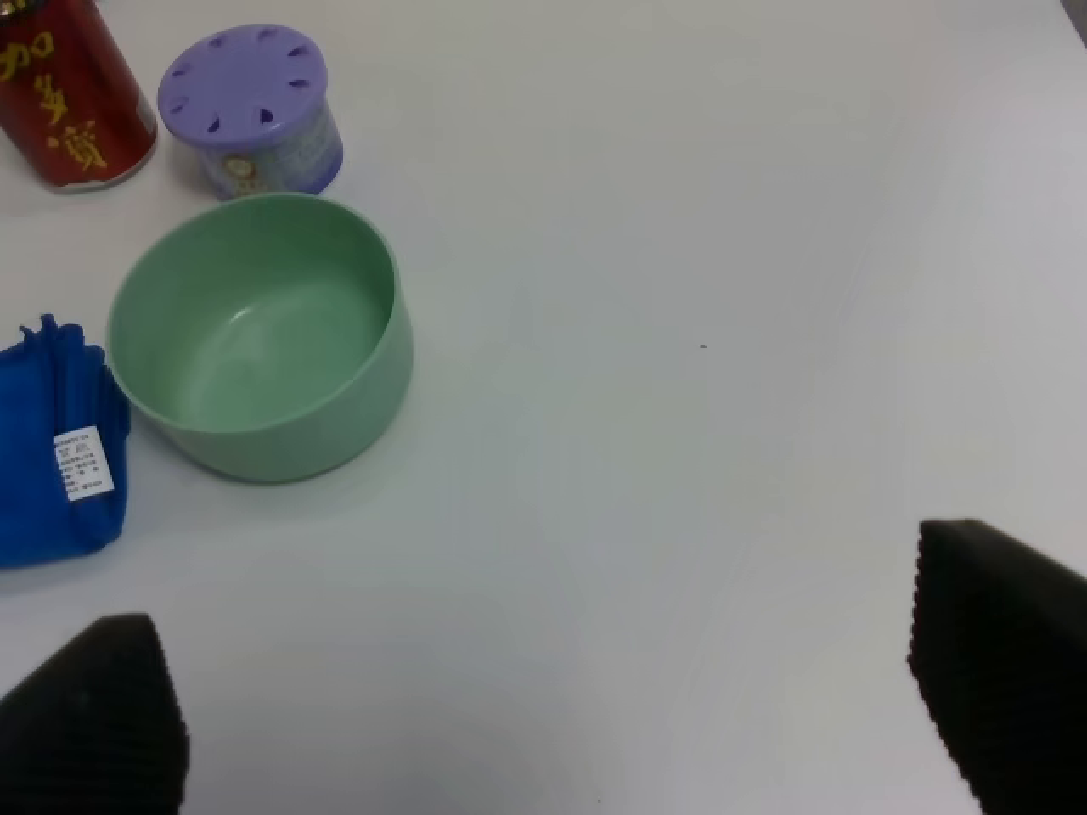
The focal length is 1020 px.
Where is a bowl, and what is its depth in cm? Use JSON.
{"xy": [264, 337], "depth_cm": 46.9}
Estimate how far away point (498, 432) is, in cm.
43.7
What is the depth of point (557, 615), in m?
0.386
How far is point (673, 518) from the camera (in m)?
0.404
